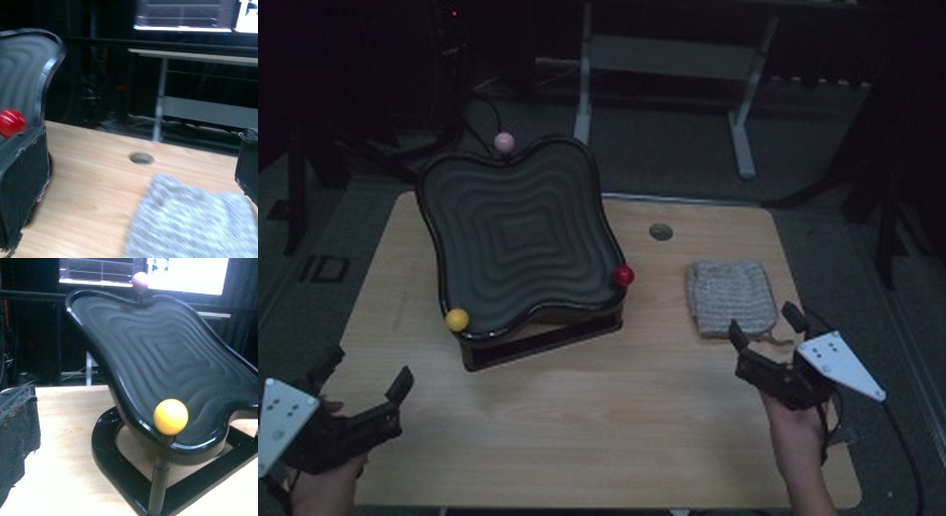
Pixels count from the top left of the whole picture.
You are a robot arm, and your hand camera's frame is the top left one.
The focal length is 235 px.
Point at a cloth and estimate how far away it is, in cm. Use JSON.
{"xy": [191, 221], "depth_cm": 29.6}
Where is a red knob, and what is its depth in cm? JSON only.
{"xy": [10, 123], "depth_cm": 24.4}
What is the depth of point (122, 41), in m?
1.181
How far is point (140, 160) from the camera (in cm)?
46.7
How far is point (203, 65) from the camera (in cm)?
175.9
